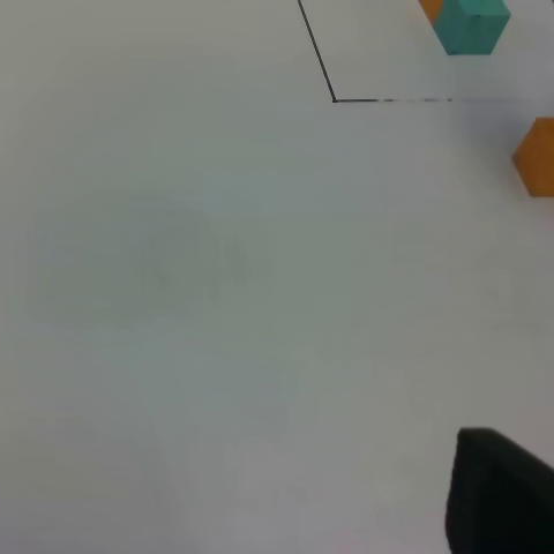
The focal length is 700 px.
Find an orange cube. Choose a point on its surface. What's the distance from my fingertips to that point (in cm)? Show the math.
Where the fingertips would meet: at (228, 451), depth ≈ 12.4 cm
Orange cube: at (544, 157), depth ≈ 48.0 cm
Forward = object depth − fingertip depth = 48.0 − 12.4 = 35.6 cm
Right of the fingertips ≈ 22.4 cm
Down from the fingertips ≈ -11.4 cm
Total distance = √(forward² + right² + down²) = √(35.6² + 22.4² + (-11.4)²) = 43.6 cm
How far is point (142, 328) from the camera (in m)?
0.400
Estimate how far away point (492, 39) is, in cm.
56.5
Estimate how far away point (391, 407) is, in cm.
39.0
